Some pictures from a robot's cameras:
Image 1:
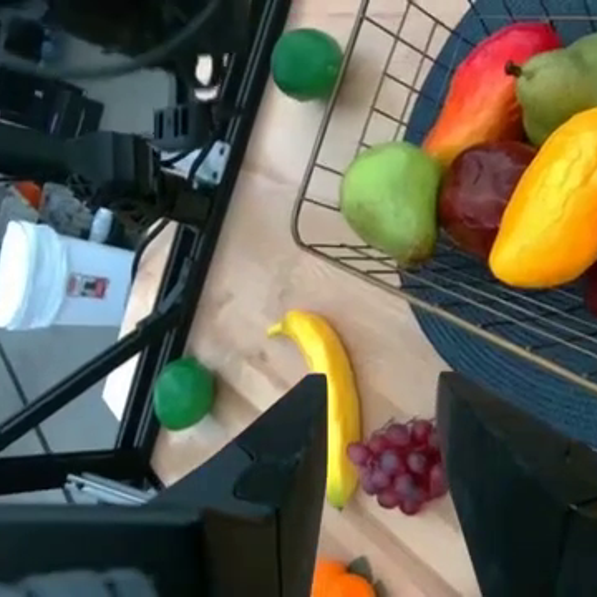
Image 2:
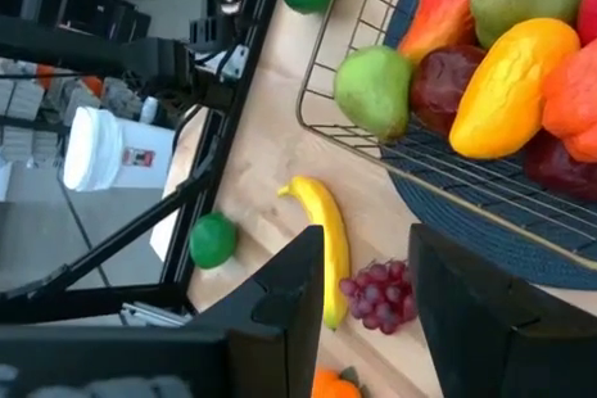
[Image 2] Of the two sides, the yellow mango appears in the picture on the right.
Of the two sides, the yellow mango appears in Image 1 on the right.
